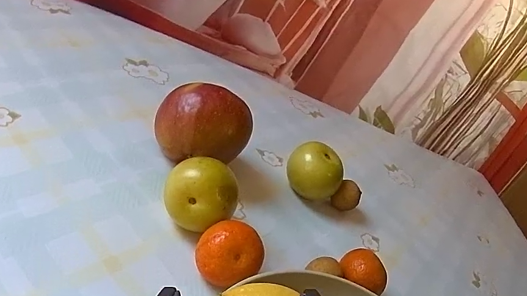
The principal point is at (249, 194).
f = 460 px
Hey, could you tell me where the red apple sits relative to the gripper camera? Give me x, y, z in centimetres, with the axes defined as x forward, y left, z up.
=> (30.5, 1.9, 4.8)
